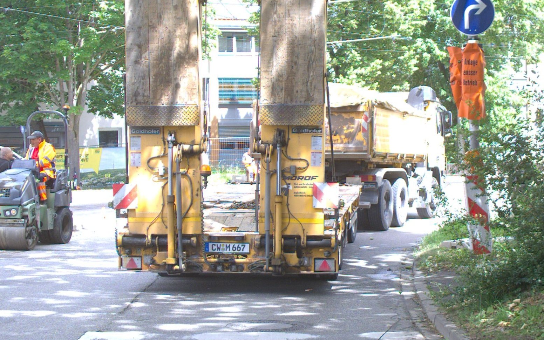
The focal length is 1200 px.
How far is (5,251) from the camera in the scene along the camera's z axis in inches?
760

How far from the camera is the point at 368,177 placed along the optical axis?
24423 mm

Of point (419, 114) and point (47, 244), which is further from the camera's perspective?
point (419, 114)

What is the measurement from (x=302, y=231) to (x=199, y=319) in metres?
1.85

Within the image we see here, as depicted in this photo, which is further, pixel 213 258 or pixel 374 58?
pixel 374 58

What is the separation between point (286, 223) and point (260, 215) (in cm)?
213

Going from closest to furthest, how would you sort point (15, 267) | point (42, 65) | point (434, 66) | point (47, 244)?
point (15, 267) < point (47, 244) < point (42, 65) < point (434, 66)

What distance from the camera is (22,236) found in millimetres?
19415

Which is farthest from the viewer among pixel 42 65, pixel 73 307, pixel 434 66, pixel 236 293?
pixel 434 66

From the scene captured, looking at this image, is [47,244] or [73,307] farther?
[47,244]

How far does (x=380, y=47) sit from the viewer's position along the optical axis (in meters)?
55.9

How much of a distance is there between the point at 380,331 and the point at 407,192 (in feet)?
49.5

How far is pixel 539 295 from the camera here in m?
10.5

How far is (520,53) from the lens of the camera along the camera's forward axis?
60481 millimetres

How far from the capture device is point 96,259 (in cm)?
1819

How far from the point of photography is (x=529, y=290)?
10674 millimetres

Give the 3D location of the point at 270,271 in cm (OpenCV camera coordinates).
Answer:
(-1, 112, 1332)

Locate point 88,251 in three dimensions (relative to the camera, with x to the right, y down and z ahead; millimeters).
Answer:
(-3032, 1338, 19744)

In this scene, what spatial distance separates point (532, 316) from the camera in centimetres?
988

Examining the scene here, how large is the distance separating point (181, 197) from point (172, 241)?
50 cm

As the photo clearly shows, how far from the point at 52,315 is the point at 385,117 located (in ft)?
42.8

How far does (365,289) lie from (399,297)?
0.94 m

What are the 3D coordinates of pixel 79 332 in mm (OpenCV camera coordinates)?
(-1752, 1462, 10850)
